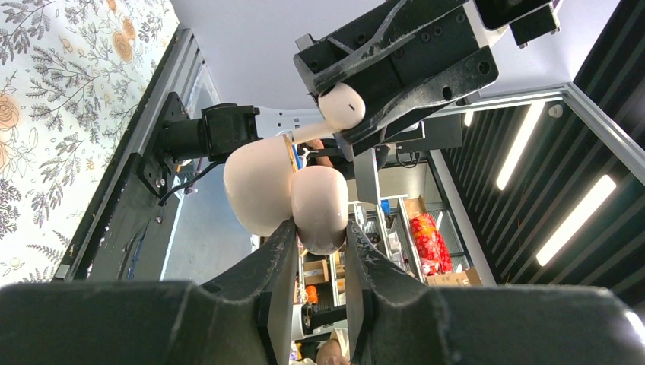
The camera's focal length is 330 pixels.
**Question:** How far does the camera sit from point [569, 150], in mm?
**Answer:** 2656 millimeters.

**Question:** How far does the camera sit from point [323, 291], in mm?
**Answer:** 4064 millimeters.

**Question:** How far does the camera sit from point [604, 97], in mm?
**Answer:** 2192 millimeters.

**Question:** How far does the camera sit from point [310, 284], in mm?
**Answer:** 4113 millimeters.

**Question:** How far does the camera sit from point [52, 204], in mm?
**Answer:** 306 millimeters.

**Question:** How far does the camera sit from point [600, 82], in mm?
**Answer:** 2215 millimeters.

